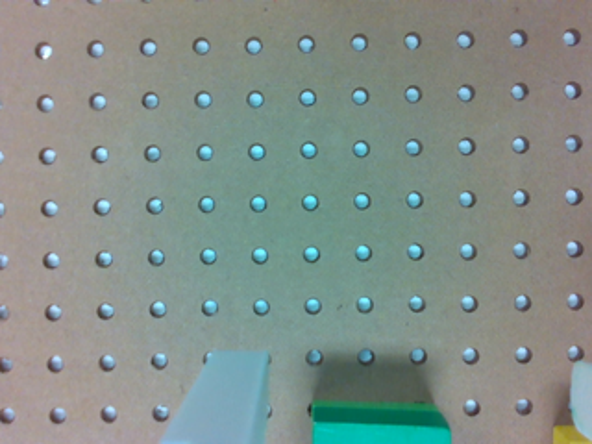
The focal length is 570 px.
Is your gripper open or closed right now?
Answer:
My gripper looks open, with its fingers spread apart.
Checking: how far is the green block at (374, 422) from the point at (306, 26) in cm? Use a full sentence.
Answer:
The Euclidean distance from the green block at (374, 422) to the point at (306, 26) measures 18.5 centimeters.
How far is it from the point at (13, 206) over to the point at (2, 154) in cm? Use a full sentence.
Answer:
The Euclidean distance from the point at (13, 206) to the point at (2, 154) measures 2.5 centimeters.
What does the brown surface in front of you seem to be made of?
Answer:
It seems to be made of hardboard, like a pegboard.
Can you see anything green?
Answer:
Yes, near the bottom.
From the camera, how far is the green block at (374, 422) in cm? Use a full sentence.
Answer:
Measured from the camera, the green block at (374, 422) is 24.9 centimeters away.
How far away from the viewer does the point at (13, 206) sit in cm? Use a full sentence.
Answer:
The distance between the lens and the point at (13, 206) is 27.6 centimeters.
